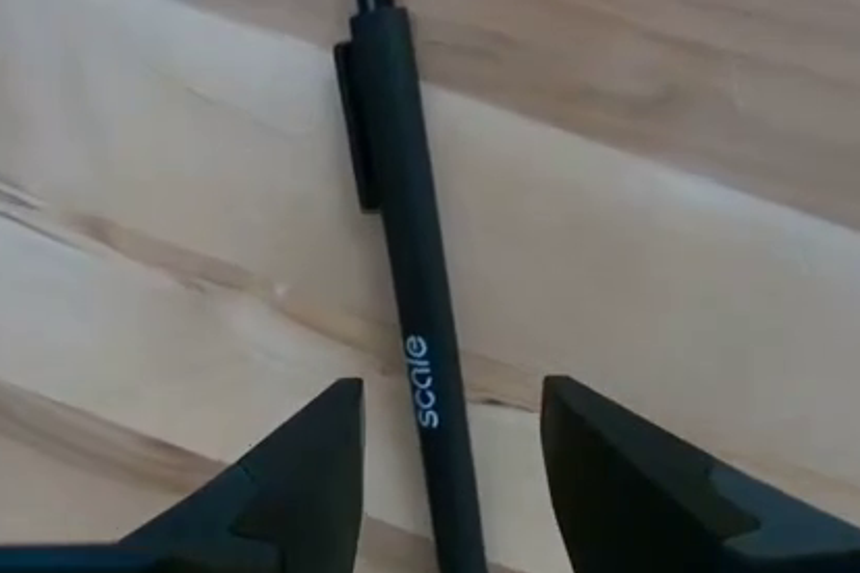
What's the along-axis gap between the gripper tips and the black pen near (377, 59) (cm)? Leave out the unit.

2.5

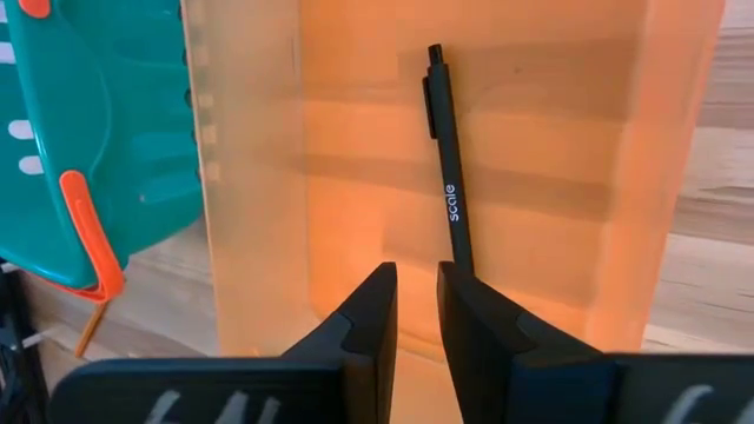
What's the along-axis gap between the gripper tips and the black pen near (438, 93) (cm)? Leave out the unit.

9.3

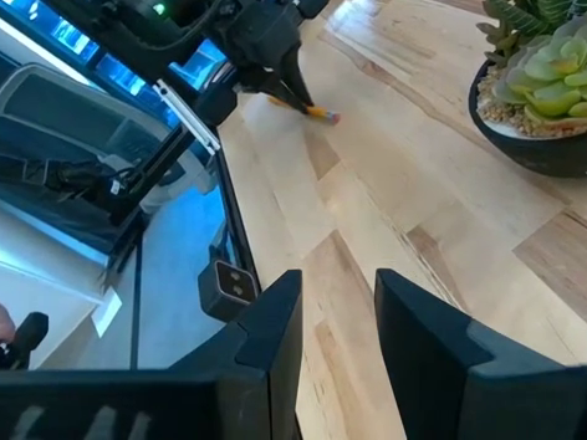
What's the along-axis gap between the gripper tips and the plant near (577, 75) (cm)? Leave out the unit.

9.4

